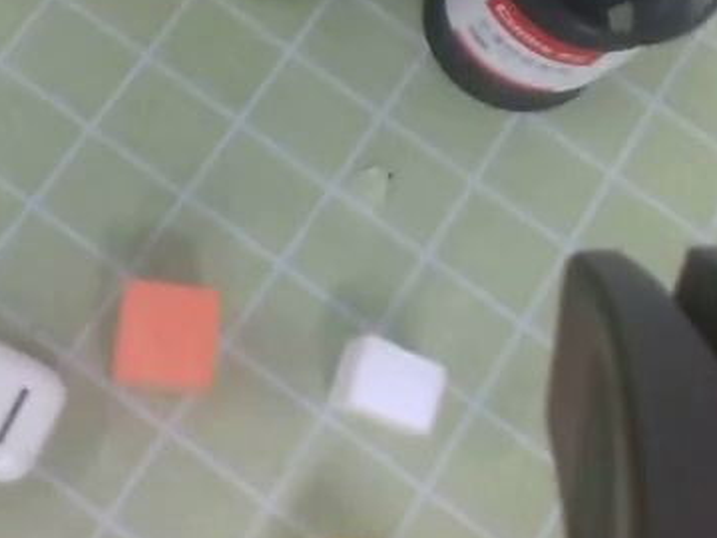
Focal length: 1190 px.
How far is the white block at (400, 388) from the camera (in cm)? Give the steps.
Real size ≈ 4.2 cm
Edges: (338, 365), (441, 403)
Apparent size = sqrt((441 - 338)^2 + (403 - 365)^2) = 110 px
Distance = focal length * real size / apparent size = 1190 * 4.2 / 110 = 45.4 cm
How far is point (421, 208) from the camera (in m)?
0.516
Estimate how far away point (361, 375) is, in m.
0.461
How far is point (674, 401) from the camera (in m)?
0.087
